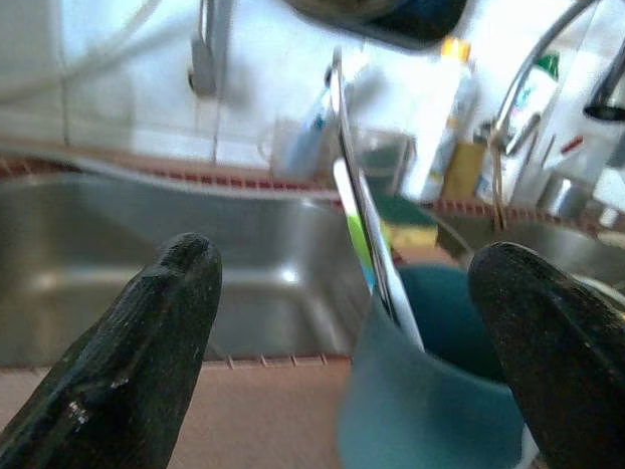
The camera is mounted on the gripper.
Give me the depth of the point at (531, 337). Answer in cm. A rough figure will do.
8cm.
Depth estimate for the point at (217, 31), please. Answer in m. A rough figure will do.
0.51m.
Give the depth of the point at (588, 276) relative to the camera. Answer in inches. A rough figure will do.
27in.
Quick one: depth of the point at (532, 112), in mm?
630mm.
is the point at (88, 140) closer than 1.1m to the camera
Yes.
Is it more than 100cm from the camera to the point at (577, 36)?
No.
